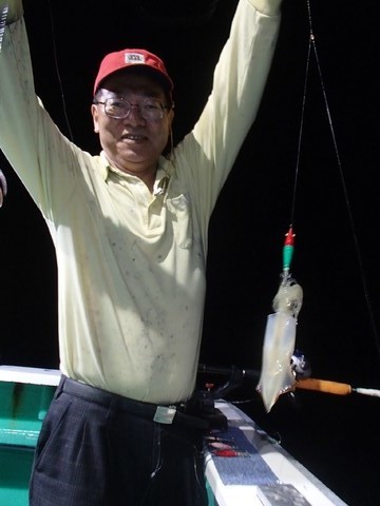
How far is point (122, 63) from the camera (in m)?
0.858
